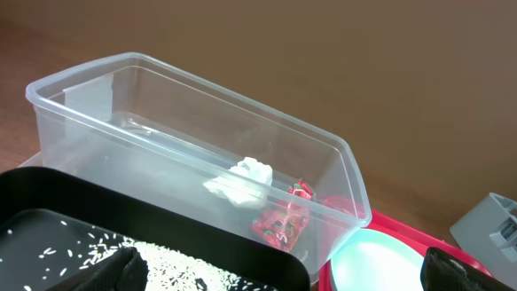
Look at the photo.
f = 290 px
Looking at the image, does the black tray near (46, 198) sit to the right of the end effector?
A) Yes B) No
B) No
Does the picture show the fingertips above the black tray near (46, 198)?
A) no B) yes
A) no
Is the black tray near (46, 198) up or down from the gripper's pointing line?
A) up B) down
B) down
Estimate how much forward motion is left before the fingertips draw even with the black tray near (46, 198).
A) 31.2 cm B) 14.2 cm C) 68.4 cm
B) 14.2 cm
